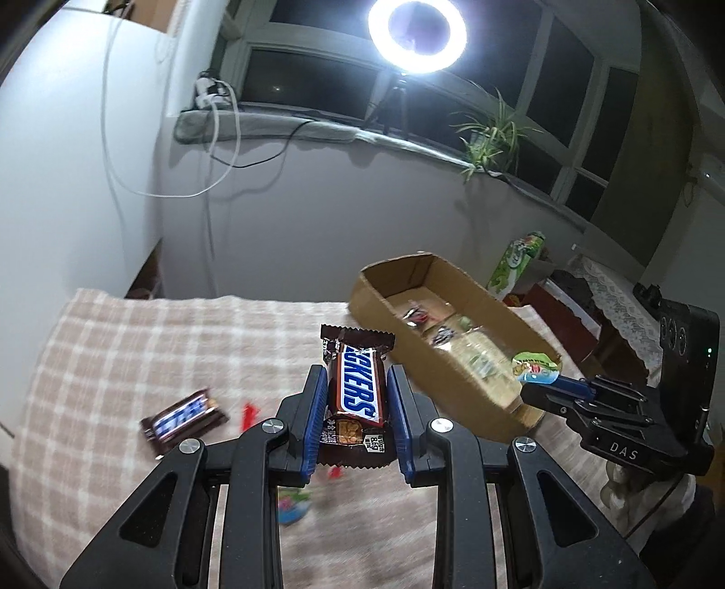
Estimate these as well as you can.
The spot at pixel (421, 285) appears at a camera distance of 44.4 cm.
The image puts the spot at pixel (203, 262) at a depth of 67.6 cm.
The estimated depth of the spot at pixel (318, 84) from the camera is 103.0 cm.
The estimated distance from the spot at pixel (199, 329) to the spot at pixel (313, 446) is 24.8 cm.
Straight-line distance, the spot at pixel (203, 262) to the spot at pixel (421, 285): 57.9 cm.
The camera is separated from the spot at pixel (348, 261) by 78.9 cm.
Between the spot at pixel (313, 446) and the spot at pixel (199, 329), the one that comes first in depth is the spot at pixel (313, 446).
From the lens, the spot at pixel (387, 418) is about 10.0 cm away.
